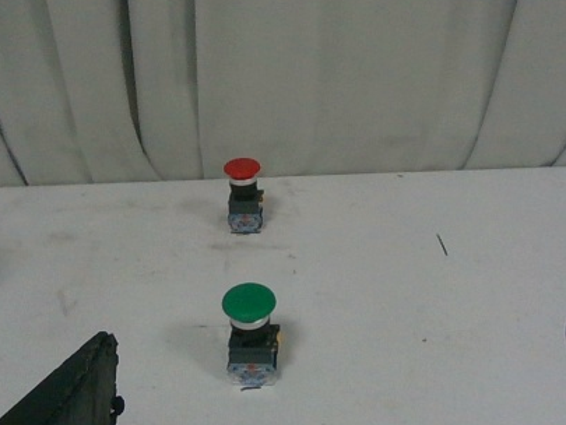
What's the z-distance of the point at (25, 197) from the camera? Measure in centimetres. ~69.9 cm
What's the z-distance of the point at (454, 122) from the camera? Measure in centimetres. ~68.0 cm
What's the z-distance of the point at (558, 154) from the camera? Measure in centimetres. ~72.1 cm
